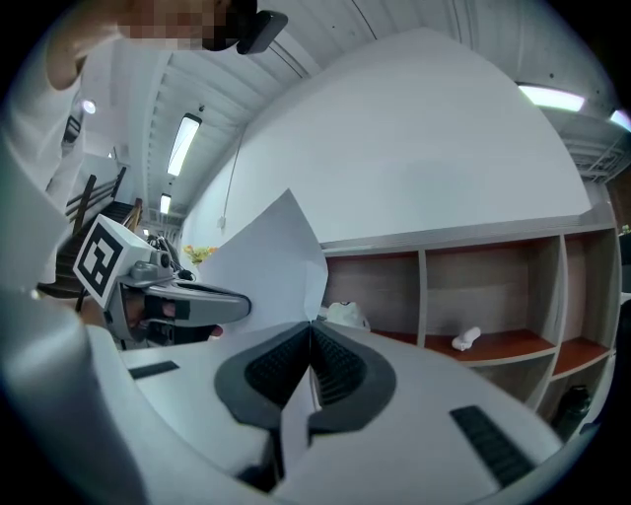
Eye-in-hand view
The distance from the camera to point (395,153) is 0.40 metres.
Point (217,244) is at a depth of 1.21 metres.
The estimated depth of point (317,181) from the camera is 0.58 metres.
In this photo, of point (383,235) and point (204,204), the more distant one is point (204,204).
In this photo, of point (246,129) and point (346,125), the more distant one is point (246,129).
